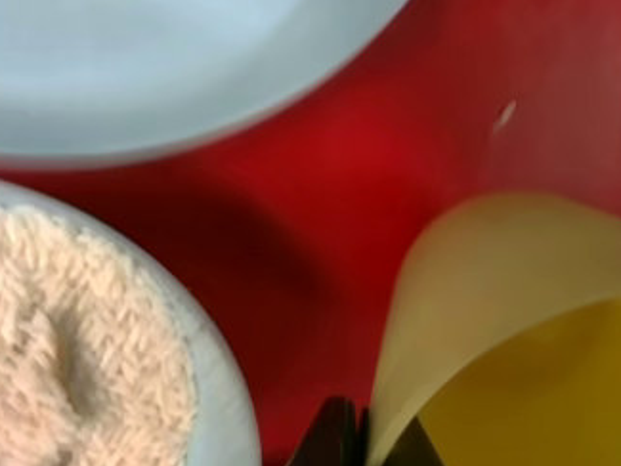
closest to lens, the surface at [16, 296] or the surface at [409, 216] ... The surface at [16, 296]
the surface at [493, 205] distance to camera ... 16.7 cm
the surface at [54, 354] depth value ... 13.7 cm
range to the surface at [459, 440] ... 13.5 cm
farther from viewpoint the surface at [306, 65] vs the surface at [493, 100] ... The surface at [493, 100]
